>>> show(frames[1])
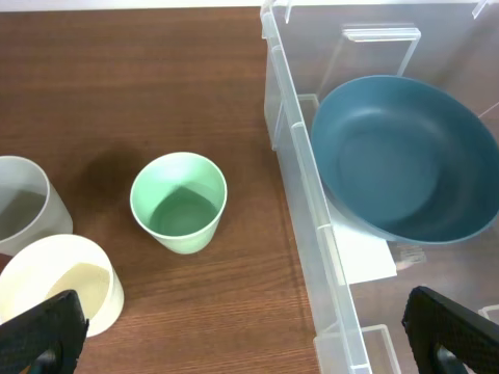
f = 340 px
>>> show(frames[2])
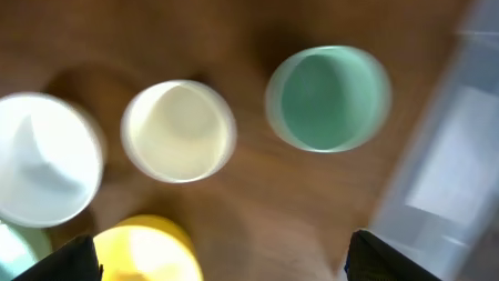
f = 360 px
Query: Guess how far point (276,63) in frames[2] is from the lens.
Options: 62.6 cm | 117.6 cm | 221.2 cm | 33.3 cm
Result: 33.3 cm
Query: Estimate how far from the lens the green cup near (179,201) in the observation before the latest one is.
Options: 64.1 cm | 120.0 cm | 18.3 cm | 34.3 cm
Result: 34.3 cm
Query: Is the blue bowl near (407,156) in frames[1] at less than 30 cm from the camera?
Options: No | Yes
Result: No
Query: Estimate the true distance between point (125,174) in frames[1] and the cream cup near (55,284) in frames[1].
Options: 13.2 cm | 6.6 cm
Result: 13.2 cm
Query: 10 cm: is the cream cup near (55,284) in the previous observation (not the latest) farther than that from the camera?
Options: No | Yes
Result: Yes
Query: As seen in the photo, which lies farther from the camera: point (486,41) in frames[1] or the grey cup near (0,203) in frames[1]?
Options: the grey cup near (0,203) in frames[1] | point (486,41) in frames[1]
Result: point (486,41) in frames[1]
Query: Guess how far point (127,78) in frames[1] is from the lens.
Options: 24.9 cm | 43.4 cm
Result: 43.4 cm
